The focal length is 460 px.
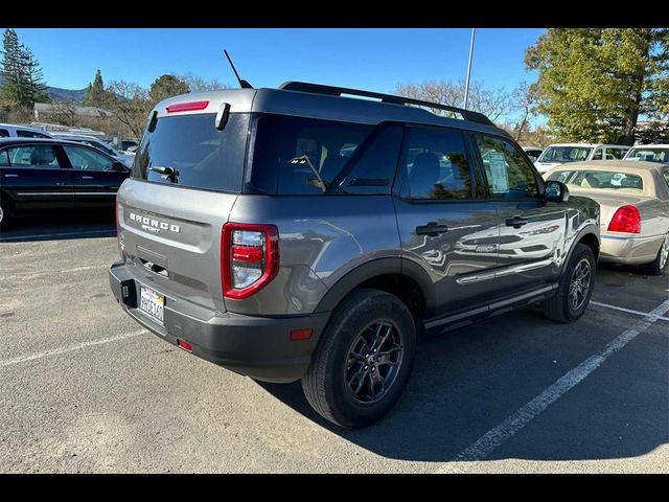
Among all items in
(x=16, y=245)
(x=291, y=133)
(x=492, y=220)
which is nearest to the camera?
(x=291, y=133)

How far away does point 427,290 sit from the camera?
3.07m

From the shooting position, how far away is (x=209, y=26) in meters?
3.55

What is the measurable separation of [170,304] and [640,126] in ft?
82.3

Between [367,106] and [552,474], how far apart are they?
235 centimetres

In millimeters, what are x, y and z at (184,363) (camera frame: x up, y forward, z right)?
(-857, 3477, -1143)

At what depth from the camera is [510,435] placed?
278cm

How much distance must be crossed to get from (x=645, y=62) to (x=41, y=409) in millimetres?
22969

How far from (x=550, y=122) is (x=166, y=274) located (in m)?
24.1

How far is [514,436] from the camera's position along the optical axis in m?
2.78

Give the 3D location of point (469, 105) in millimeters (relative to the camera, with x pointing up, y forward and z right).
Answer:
(9927, 31047, 9215)

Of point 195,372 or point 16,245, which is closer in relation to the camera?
point 195,372

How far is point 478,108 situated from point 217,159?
32.2 meters

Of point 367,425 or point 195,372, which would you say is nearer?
point 367,425

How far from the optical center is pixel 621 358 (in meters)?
3.95

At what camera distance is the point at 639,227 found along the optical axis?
19.1ft

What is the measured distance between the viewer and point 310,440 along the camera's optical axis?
2.68 m

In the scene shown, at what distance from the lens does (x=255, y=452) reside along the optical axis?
254cm

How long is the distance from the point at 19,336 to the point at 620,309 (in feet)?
20.2

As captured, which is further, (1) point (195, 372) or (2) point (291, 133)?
(1) point (195, 372)

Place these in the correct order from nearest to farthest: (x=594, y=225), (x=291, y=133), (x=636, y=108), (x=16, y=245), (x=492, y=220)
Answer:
(x=291, y=133), (x=492, y=220), (x=594, y=225), (x=16, y=245), (x=636, y=108)

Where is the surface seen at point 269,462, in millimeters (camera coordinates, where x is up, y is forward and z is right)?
(-1141, 2459, -352)

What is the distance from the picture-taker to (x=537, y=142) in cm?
3691
